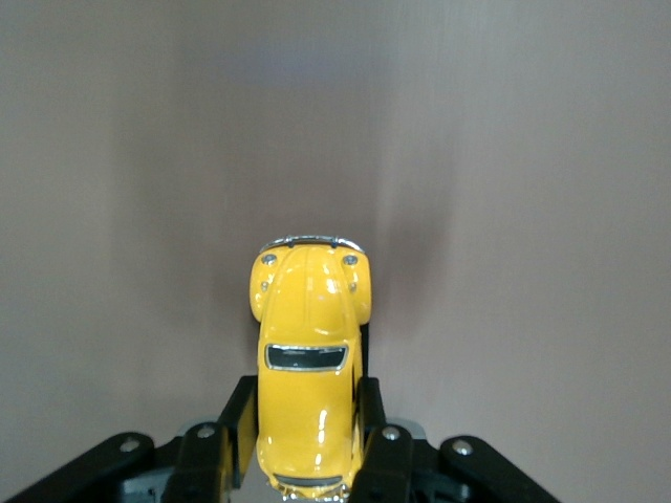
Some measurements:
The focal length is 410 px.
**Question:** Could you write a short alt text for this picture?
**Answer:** A yellow toy car held between two black gripper fingers above a plain grey surface.

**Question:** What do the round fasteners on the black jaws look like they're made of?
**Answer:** Shiny metal

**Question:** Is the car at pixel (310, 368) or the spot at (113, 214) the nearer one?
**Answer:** The car at pixel (310, 368).

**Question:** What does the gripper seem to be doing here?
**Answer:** It seems to be picking up or carrying a small toy vehicle.

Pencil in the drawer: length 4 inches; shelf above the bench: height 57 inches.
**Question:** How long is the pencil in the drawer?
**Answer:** The pencil in the drawer is 4 inches long.

